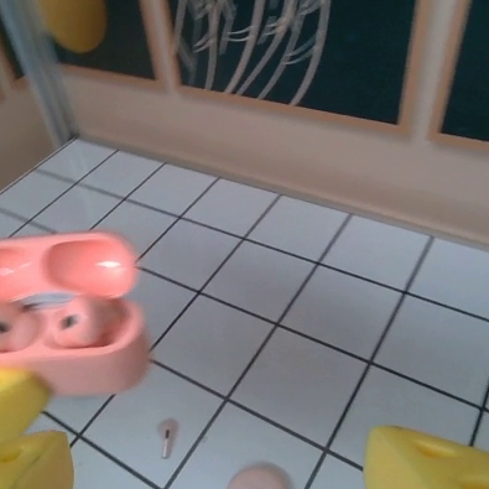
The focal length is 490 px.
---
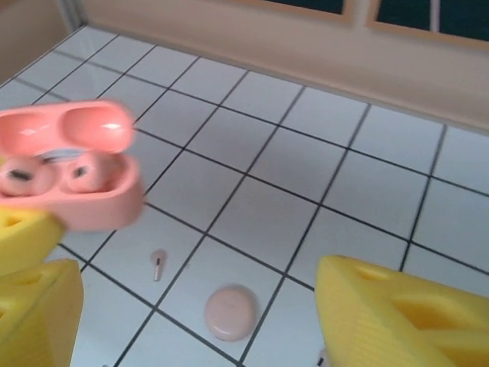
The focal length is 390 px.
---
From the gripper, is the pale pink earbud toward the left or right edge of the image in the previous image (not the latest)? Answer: left
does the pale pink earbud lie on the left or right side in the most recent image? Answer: left
